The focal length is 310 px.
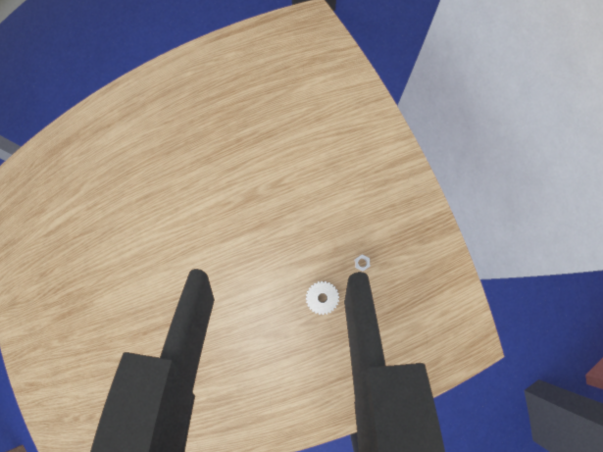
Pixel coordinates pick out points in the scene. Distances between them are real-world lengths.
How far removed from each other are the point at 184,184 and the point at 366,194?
27.6 cm

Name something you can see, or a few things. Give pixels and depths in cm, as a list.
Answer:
- nut (367,261): 40.4 cm
- gear (327,302): 38.8 cm

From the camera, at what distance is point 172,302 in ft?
1.369

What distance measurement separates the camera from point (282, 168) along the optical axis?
44.5 cm

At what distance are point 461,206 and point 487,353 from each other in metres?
0.727

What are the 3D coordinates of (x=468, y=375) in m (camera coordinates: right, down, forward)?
(0.250, 0.223, 0.374)

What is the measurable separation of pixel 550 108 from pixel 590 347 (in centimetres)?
160.6

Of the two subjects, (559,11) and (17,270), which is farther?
(17,270)

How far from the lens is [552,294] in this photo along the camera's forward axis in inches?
46.02

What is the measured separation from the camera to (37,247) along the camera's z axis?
0.448 m

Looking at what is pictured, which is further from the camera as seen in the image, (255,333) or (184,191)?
(184,191)

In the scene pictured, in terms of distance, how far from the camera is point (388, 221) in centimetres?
42.3

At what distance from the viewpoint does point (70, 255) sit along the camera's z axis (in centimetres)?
44.0

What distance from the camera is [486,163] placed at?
0.756 meters

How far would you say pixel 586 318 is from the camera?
3.684ft

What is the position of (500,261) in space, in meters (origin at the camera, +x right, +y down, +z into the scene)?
(0.648, 0.114, 0.846)

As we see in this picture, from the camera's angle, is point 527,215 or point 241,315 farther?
point 527,215

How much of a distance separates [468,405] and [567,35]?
1447 millimetres
